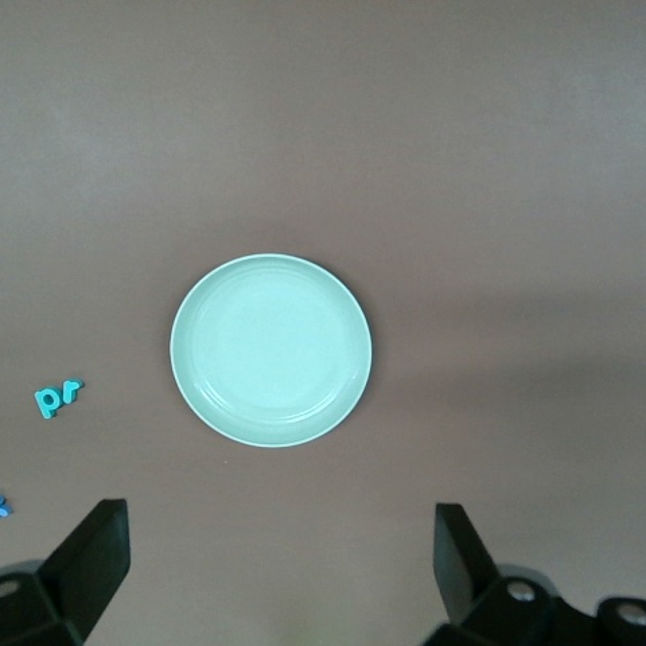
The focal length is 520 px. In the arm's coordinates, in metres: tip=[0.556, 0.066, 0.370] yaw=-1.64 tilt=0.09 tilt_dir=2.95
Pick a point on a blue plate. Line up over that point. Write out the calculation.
Blue plate: at (271, 339)
Spot straight below the gripper: (310, 311)
Error right in the picture ≈ -0.041 m
Error up in the picture ≈ -0.030 m
Picture right, in the arm's axes = (cos(yaw), sin(yaw)) = (cos(-1.64), sin(-1.64)) = (-0.069, -0.998)
Picture up, in the arm's axes = (-sin(yaw), cos(yaw)) = (0.998, -0.069)
Move = error right × picture right + error up × picture up = -0.041 × (-0.069, -0.998) + (-0.030) × (0.998, -0.069) = (-0.027, 0.043) m
Goal = tip + move = (0.556, 0.066) + (-0.027, 0.043) = (0.529, 0.109) m
Distance to move = √((-0.027)² + 0.043²) = 0.051 m
Lined up before moving (within 0.02 m)? 0.051 ≥ 0.02, so no
